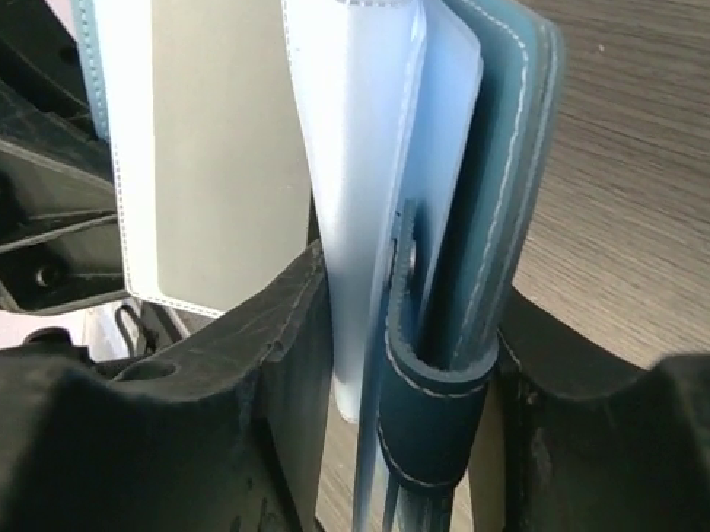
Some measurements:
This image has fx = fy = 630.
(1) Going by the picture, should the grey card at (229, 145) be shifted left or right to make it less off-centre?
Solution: right
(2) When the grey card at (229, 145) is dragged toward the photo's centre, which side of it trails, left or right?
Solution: left
